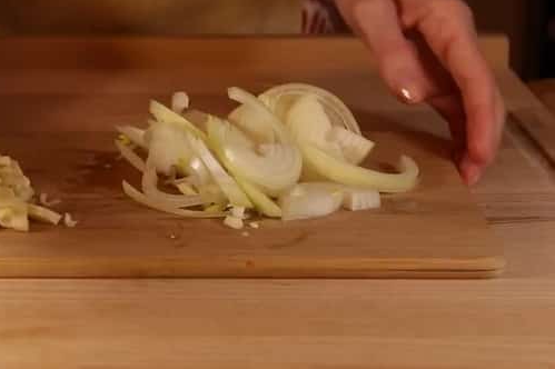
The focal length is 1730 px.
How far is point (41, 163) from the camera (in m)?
1.171
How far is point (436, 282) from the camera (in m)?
1.043
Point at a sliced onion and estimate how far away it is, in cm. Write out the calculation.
Location: (360, 172)
Endpoints: (304, 160), (416, 182)
Size in pixels = √((416 - 304)² + (182 - 160)²) = 114 px
Physical size ≈ 7.4 cm
Depth = focal length × physical size / size in pixels = 1730 × 7.4 / 114 = 112.3 cm
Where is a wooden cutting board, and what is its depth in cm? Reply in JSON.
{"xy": [138, 235], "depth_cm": 106.9}
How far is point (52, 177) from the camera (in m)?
1.151
